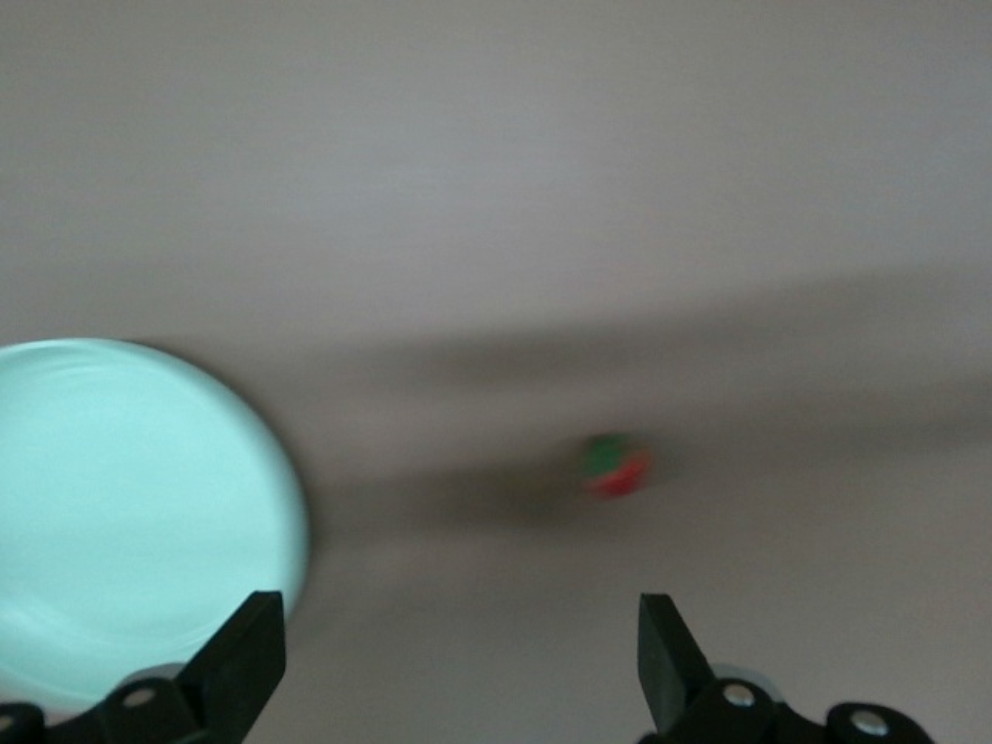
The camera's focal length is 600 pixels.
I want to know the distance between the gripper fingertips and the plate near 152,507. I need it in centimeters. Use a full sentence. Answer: Measured from the fingertips, the plate near 152,507 is 23.3cm away.
